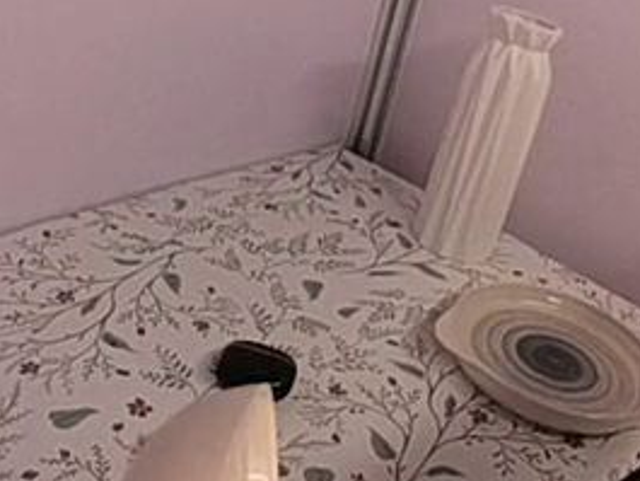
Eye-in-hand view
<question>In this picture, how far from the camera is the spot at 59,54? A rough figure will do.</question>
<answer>63 cm</answer>
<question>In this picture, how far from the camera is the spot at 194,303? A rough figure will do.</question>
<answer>63 cm</answer>
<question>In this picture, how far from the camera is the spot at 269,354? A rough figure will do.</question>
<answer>56 cm</answer>
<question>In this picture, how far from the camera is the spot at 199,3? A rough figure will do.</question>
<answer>72 cm</answer>
